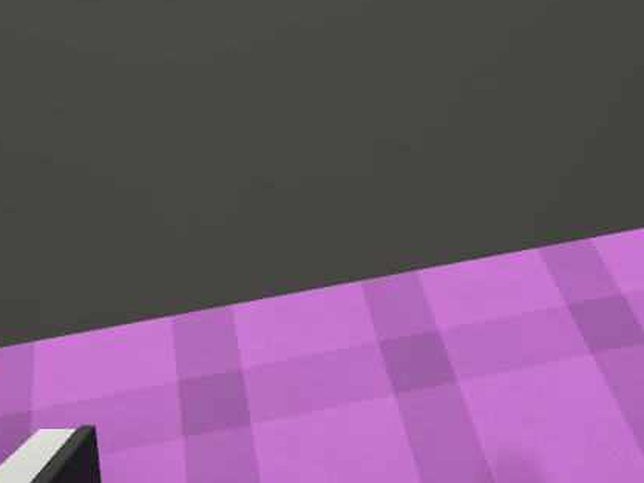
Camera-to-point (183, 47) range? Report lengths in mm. 265 millimetres
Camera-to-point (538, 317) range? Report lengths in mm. 181 millimetres
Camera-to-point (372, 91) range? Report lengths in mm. 244 millimetres
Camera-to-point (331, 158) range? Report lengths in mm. 225 millimetres
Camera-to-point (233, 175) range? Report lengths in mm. 222 millimetres
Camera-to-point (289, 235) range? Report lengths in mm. 205 millimetres
